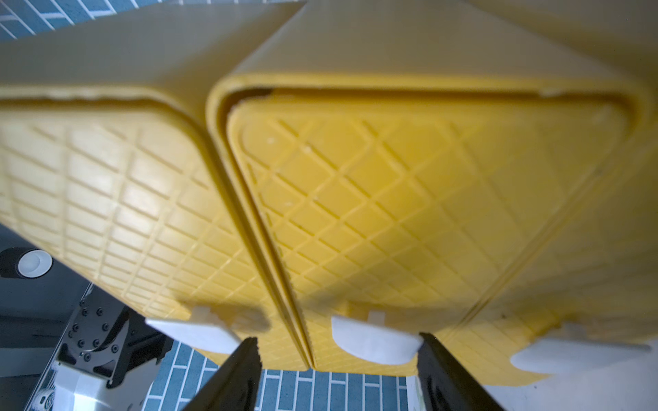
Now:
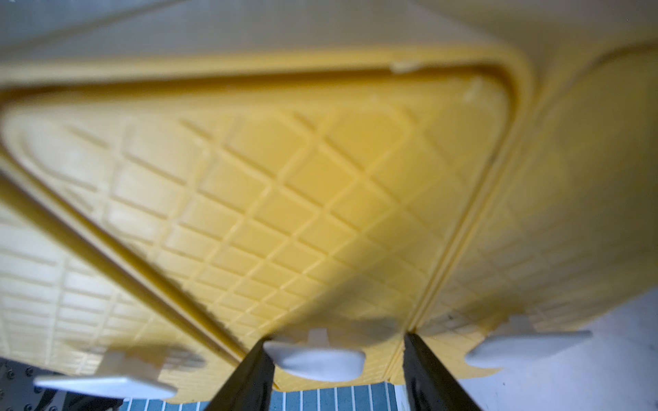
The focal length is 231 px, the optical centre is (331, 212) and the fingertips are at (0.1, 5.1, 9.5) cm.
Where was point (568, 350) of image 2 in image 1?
[623, 362]
